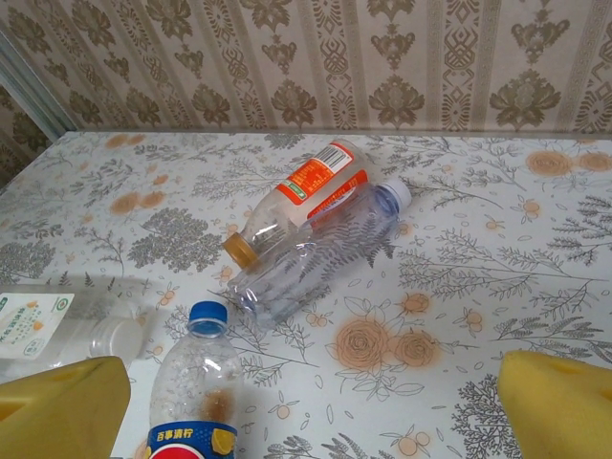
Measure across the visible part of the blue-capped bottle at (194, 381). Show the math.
Actual size: about 6.2 cm
Edges: (156, 377), (242, 386)
Size in pixels = sqrt((242 - 156)^2 + (386 - 377)^2) = 86 px
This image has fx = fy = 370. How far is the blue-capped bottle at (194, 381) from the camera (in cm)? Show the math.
Depth = focal length * actual size / size in pixels = 370 * 6.2 / 86 = 26.7 cm
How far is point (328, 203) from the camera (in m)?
0.346
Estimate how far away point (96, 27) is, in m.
0.532
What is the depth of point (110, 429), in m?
0.087
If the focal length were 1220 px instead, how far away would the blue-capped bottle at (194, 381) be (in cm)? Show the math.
Depth = focal length * actual size / size in pixels = 1220 * 6.2 / 86 = 88.0 cm
